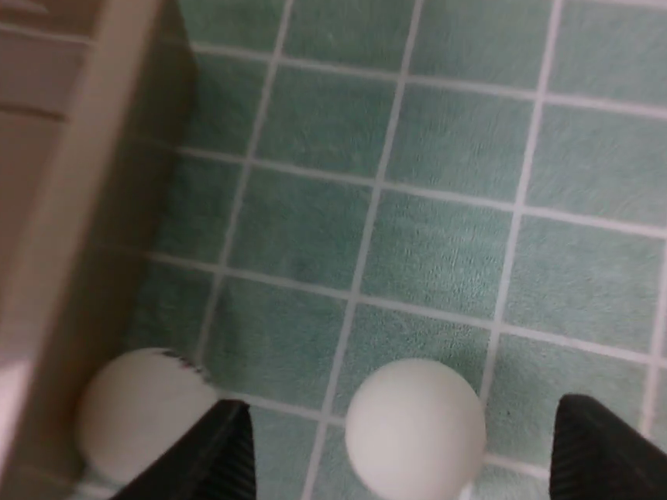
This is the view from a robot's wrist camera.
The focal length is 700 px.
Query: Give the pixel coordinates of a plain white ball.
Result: (417, 429)
